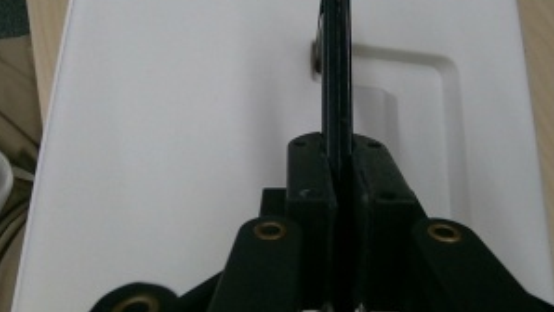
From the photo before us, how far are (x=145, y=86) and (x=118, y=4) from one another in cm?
3.4

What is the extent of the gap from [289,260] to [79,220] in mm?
67

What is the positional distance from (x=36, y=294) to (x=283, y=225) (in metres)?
0.07

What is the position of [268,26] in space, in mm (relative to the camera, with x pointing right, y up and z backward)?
(-3, 47, -145)

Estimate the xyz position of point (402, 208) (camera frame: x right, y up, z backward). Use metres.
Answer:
(0.023, -0.010, -0.073)

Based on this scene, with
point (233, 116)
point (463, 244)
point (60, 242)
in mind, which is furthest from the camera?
point (233, 116)

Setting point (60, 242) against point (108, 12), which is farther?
point (108, 12)

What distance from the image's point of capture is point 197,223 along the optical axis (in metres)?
0.11

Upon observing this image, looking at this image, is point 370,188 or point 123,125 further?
point 123,125

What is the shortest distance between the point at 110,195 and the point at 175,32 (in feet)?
0.20

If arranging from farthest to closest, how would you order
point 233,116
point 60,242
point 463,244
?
1. point 233,116
2. point 60,242
3. point 463,244

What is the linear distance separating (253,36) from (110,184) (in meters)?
0.07

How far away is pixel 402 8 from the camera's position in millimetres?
157

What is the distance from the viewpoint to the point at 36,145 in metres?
0.45

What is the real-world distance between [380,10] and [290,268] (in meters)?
0.13

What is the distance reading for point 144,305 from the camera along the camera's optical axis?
5.9 cm

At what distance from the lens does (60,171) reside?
0.363 ft

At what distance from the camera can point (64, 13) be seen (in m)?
0.39

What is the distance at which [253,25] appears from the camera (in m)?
0.14

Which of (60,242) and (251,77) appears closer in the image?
(60,242)

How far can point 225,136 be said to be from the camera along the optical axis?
12.3 centimetres

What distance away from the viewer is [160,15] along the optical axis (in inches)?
5.44

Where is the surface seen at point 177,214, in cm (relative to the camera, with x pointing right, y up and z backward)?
(-2.7, -1.6, -11.1)
